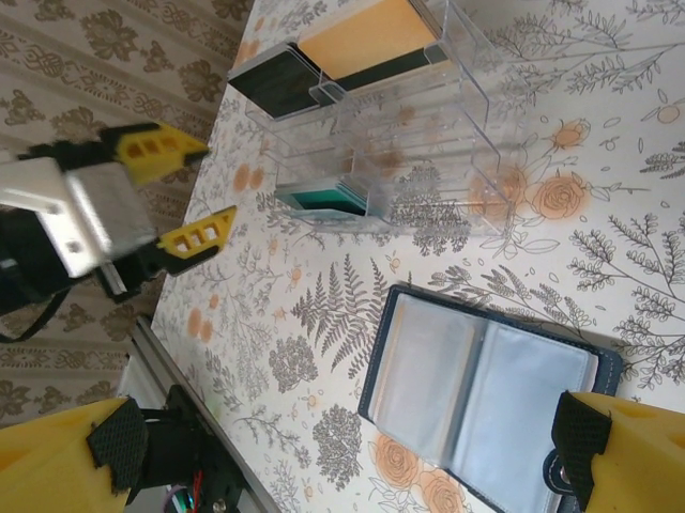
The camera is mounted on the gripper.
Work out where to send the fingers, relative to themselves, to reach the tan-orange card at pixel (369, 36). In mm, please.
Answer:
14 millimetres to the right, 85 millimetres up and 194 millimetres forward
What's the straight-line gap from fingertip to the card holder at pixel (482, 395) in mm?
Answer:
approx. 179 millimetres
To aim at the black card at pixel (272, 80), where should the TCP go, across and up or down in mm?
Answer:
53 millimetres to the left and 59 millimetres up
Gripper pointing at the teal block at pixel (332, 198) with under 40 millimetres of offset from its axis?
Answer:
yes
Tell me the along-axis distance from the gripper's tips to the black card at pixel (272, 80). In mm, please.
Answer:
approx. 263 millimetres
Question for the scene: gripper goes 180 millimetres ahead in its facing direction — is the teal block at pixel (332, 198) still beyond it?
Answer:
yes
